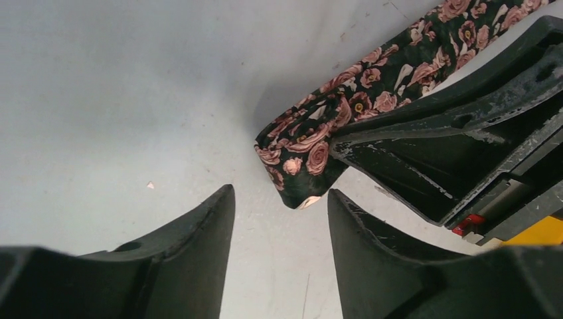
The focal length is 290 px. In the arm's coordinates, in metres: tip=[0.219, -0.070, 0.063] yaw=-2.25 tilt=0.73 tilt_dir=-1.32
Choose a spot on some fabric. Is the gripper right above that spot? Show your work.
Fabric: pixel (402, 71)
Spot straight below the gripper: (240, 162)
Error right in the image ≈ 0.134 m
Error up in the image ≈ 0.060 m
Image right, in the arm's axes = (cos(yaw), sin(yaw)) = (cos(-2.25), sin(-2.25)) = (-0.628, -0.778)
Image up, in the arm's axes = (-sin(yaw), cos(yaw)) = (0.778, -0.628)
Move = error right · image right + error up · image up = 0.134 · (-0.628, -0.778) + 0.060 · (0.778, -0.628) = (-0.037, -0.142) m
New position = tip + move = (0.219, -0.070) + (-0.037, -0.142) = (0.182, -0.212) m
Distance to move = √((-0.037)² + (-0.142)²) = 0.147 m
Lined up (within 0.02 m)? 0.147 ≥ 0.02, so no
